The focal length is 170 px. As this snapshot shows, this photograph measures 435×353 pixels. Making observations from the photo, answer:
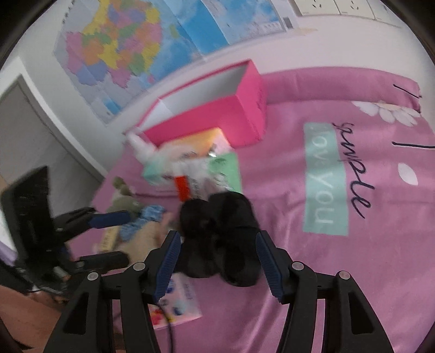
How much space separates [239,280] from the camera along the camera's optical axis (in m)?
0.12

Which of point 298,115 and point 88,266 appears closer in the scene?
point 88,266

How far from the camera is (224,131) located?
248 millimetres

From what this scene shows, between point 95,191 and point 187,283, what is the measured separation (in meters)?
1.55

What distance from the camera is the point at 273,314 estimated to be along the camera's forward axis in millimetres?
110

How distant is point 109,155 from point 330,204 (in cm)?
131.3

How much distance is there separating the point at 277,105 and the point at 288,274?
12.40 inches

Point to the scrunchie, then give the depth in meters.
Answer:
(220, 239), 0.143 meters

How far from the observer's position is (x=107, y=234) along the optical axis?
10.49 inches

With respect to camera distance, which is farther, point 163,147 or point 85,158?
point 85,158

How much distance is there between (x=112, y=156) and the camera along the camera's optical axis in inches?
40.04

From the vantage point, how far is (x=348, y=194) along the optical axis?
0.14m

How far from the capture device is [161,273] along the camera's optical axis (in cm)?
7.5

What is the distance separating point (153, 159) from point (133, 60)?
15.59 inches

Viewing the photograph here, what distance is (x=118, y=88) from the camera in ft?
1.53

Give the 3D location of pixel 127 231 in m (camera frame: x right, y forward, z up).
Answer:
(-0.141, 0.227, -0.062)

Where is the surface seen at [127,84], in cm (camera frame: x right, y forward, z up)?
(-32.3, 44.5, 38.1)

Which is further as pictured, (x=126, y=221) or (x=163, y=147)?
(x=163, y=147)
